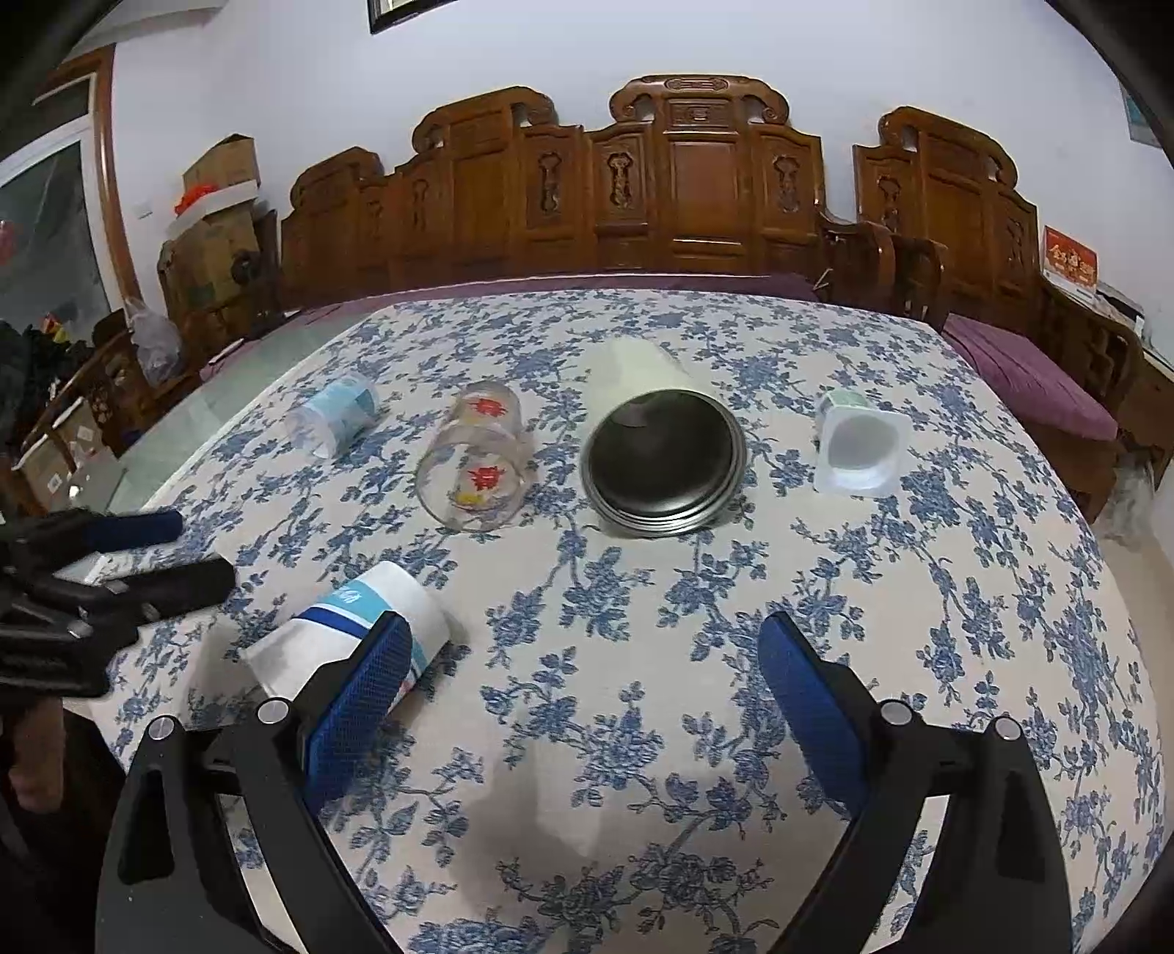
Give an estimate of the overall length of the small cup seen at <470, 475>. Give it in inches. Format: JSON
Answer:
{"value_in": 4.0}
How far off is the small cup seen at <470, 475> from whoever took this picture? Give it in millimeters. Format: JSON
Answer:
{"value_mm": 310}
